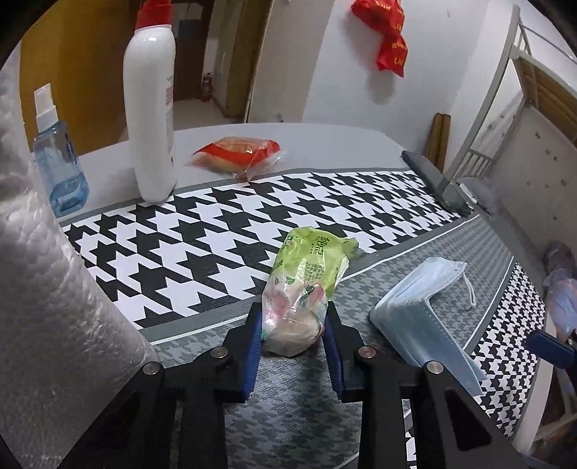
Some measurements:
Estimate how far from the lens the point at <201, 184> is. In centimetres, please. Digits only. 20.3
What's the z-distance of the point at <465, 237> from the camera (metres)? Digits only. 0.244
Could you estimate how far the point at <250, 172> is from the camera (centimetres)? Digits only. 21.1
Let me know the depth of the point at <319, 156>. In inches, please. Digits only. 11.3
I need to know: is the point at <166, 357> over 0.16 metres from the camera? No
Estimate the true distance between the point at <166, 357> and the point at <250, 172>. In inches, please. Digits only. 6.7
